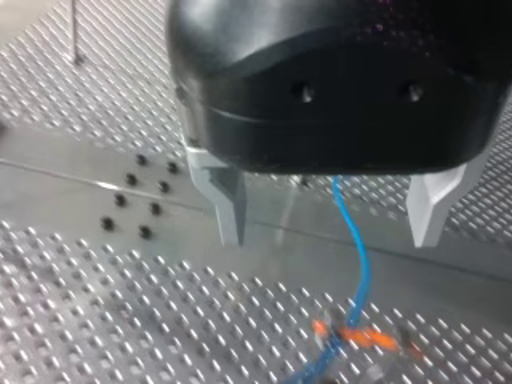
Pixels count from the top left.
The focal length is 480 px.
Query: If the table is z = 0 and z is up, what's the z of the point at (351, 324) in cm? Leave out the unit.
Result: 0.0
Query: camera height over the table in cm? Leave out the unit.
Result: 30.9
